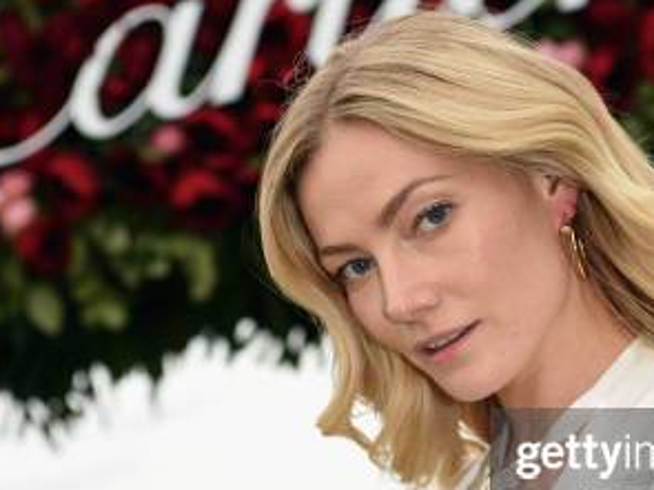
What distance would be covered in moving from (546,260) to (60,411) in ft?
6.99

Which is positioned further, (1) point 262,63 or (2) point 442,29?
(1) point 262,63

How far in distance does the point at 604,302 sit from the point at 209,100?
1.77 metres

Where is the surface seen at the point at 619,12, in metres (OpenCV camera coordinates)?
(0.68, -0.54, 3.54)

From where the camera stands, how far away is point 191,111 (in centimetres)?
361

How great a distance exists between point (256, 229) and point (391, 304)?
160 centimetres

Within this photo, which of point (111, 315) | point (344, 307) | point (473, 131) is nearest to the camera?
point (473, 131)

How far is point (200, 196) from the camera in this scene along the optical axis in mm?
3493

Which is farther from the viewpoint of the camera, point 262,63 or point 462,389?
point 262,63

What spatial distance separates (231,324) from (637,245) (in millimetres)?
1813

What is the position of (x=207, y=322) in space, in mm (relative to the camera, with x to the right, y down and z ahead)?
(-292, 189, 3688)

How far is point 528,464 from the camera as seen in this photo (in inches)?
81.0

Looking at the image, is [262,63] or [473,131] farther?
[262,63]

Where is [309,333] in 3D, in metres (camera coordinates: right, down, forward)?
(-0.04, 0.22, 3.69)

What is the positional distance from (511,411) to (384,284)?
12.5 inches

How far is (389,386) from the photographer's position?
7.67 feet

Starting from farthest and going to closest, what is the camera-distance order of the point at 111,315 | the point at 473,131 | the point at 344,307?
the point at 111,315
the point at 344,307
the point at 473,131

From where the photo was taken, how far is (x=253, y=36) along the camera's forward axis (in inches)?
142

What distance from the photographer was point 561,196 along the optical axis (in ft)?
6.61

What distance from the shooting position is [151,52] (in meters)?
3.68

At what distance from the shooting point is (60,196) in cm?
357

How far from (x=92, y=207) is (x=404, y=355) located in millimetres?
1622

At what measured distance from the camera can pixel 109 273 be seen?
3579 mm
